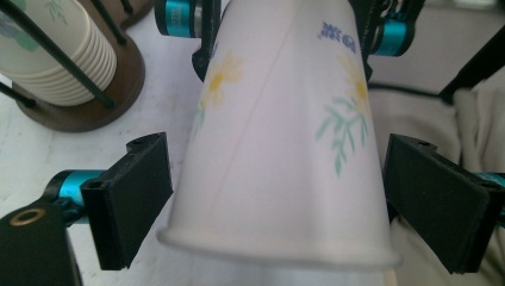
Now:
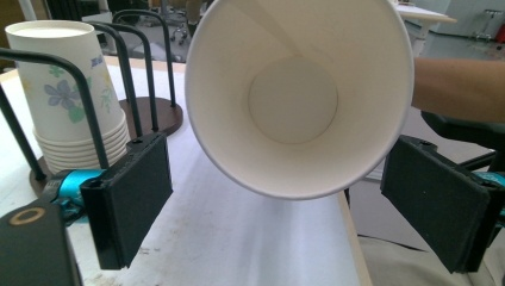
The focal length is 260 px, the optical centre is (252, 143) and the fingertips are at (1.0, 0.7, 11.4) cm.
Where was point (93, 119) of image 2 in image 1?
[50, 45]
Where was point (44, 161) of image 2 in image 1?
[20, 83]
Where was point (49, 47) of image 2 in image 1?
out of view
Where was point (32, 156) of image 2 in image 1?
[5, 87]
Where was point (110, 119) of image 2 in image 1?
[72, 33]
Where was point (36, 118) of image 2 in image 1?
out of view
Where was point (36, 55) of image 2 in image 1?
out of view
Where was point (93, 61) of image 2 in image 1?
out of view
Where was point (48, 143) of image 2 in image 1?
[15, 77]
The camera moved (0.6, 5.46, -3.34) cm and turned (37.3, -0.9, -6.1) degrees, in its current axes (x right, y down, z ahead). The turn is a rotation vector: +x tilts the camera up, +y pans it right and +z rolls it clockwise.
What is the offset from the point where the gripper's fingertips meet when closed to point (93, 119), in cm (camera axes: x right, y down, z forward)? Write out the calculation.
Match in image 1: (50, 45)
Lens distortion: small
Without the rotation = (50, 45) rotated by (-37.3, 0.9, 6.1) degrees = (68, 201)
Disparity in y = 201 - 119 = 82 px
Pixels from centre = 201 - 143 = 58 px
Depth = (focal length * move down - pixels from centre * move ahead) / disparity = (260 * 5.46 - 58 * (-3.34)) / 82 = (1419.6 - (-193.72)) / 82 = 1613.32 / 82 = 19.7 cm
Right of the camera = (x - centre x) * depth / focal length = (93 - 252) * 19.7 / 260 = -12.0 cm
Down from the camera = (y - centre y) * depth / focal length = (119 - 143) * 19.7 / 260 = -1.8 cm
Offset = (right, down, depth) - fingertips = (-12.0, -1.8, 19.7) - (1.0, 0.7, 11.4) = (-13.0, -2.5, 8.3) cm
Between the fingers? no
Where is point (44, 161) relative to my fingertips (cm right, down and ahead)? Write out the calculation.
Match in image 1: (20, 83)
Lens distortion: small
Without the rotation = (20, 83) rotated by (-37.3, 0.9, 6.1) degrees = (17, 233)
Disparity in y = 233 - 161 = 72 px
Pixels from centre = 233 - 143 = 90 px
Depth = (focal length * move down - pixels from centre * move ahead) / disparity = (260 * 5.46 - 90 * (-3.34)) / 72 = (1419.6 - (-300.6)) / 72 = 1720.2 / 72 = 23.9 cm
Right of the camera: about -19.4 cm
Down from the camera: about 1.7 cm
Offset = (right, down, depth) - fingertips = (-19.4, 1.7, 23.9) - (1.0, 0.7, 11.4) = (-20.4, 1.0, 12.5) cm
Between the fingers? no
